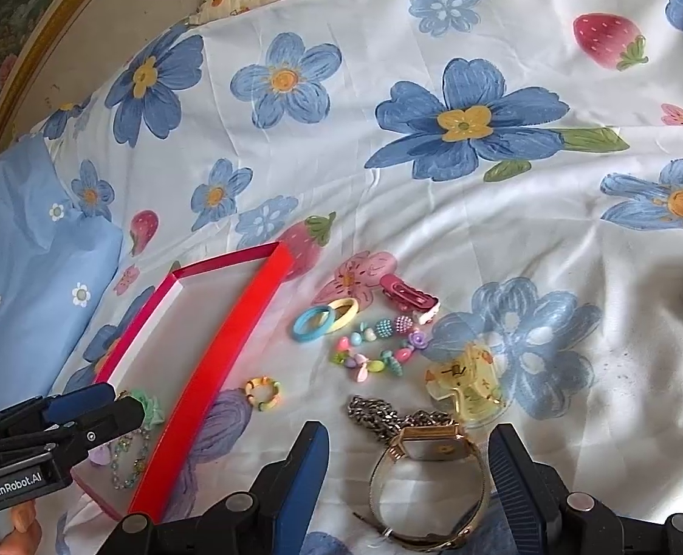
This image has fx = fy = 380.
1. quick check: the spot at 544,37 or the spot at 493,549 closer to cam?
spot at 493,549
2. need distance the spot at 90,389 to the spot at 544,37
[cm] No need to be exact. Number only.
67
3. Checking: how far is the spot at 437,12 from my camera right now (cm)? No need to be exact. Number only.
46
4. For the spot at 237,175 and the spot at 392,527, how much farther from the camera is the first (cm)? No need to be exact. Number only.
48
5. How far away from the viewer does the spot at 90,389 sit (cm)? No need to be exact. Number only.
22
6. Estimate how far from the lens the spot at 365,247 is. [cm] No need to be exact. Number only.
36
